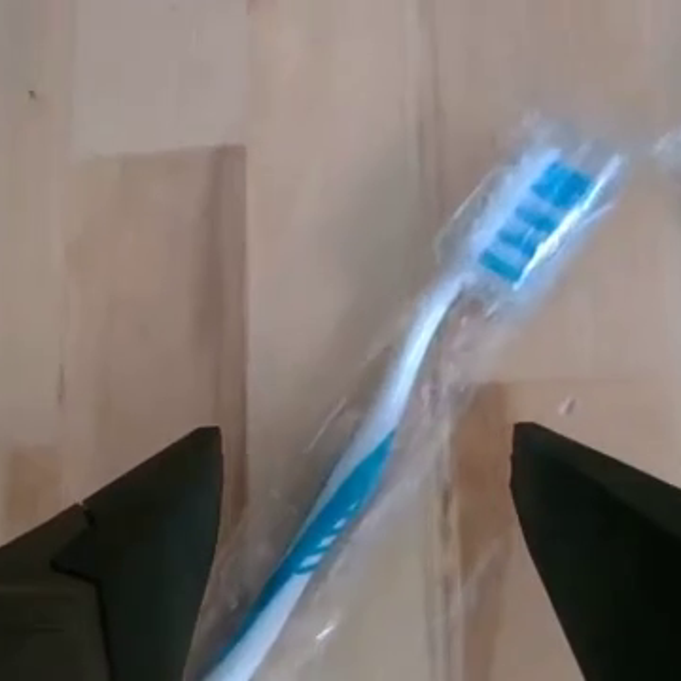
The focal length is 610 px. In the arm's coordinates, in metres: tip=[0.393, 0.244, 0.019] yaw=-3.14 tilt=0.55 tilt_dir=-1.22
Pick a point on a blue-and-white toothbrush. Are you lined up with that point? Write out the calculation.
Blue-and-white toothbrush: at (356, 470)
Spot straight below the gripper: (386, 443)
Offset right in the picture: about -0.006 m
Offset up in the picture: about -0.006 m
Picture right, in the arm's axes = (cos(yaw), sin(yaw)) = (cos(-3.14), sin(-3.14)) = (-1.000, -0.002)
Picture up, in the arm's axes = (-sin(yaw), cos(yaw)) = (0.002, -1.000)
Move = offset right * picture right + offset up * picture up = -0.006 * (-1.000, -0.002) + (-0.006) * (0.002, -1.000) = (0.006, 0.006) m
New position = tip + move = (0.393, 0.244) + (0.006, 0.006) = (0.399, 0.250) m
Distance to move = sqrt(0.006^2 + 0.006^2) = 0.008 m
Lined up (within 0.02 m)? 0.008 < 0.02, so yes
